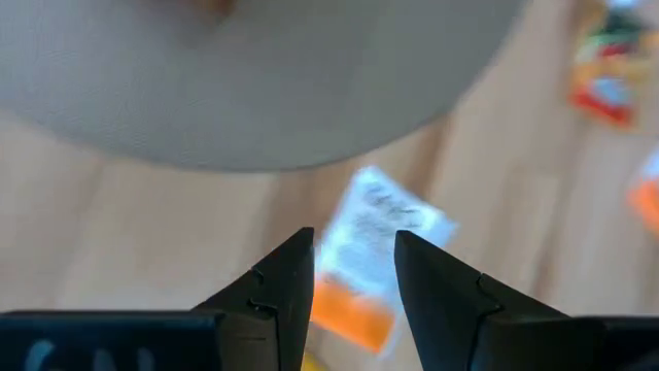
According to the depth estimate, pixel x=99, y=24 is 138 millimetres from the camera.
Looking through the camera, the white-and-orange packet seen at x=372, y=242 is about 170 millimetres away.
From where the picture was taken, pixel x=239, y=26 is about 153 millimetres away.
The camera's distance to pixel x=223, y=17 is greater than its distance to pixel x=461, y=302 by 85 millimetres.
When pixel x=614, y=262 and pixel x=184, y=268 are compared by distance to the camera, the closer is pixel x=184, y=268.
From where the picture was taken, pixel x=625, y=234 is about 227 millimetres away.
